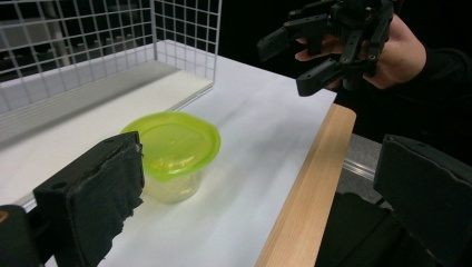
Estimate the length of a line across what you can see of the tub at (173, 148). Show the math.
Actual span ≈ 10.2 cm
Opposite edges: (162, 113), (193, 194)
Apparent span = sqrt((193 - 162)^2 + (194 - 113)^2) = 87 px
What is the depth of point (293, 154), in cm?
36.4
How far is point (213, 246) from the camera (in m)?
0.23
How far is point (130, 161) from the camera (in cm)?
8.0
